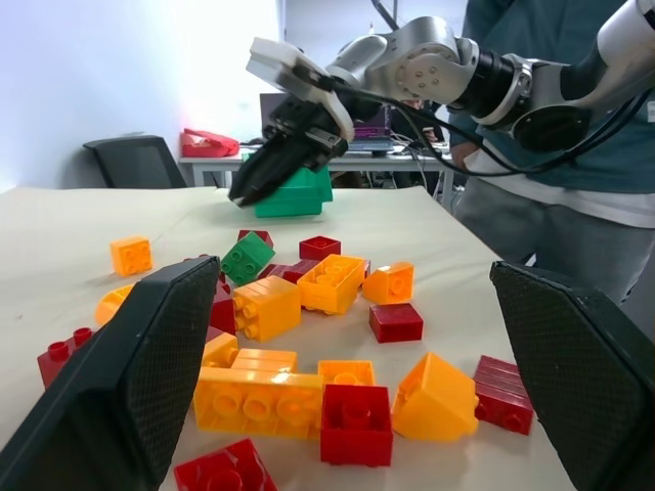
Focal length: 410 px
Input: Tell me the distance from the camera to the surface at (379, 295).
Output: 33.7 centimeters
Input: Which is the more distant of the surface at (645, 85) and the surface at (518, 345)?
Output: The surface at (645, 85)
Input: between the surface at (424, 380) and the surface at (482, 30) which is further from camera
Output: The surface at (482, 30)
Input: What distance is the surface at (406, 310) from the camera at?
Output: 30.7 centimeters
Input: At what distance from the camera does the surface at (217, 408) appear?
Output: 19.9 centimeters
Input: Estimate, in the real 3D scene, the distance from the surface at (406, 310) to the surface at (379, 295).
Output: 3.5 centimeters
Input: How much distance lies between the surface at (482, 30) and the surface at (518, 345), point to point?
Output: 91.6 centimeters
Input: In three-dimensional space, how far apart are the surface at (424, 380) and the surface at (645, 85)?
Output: 31.9 centimeters
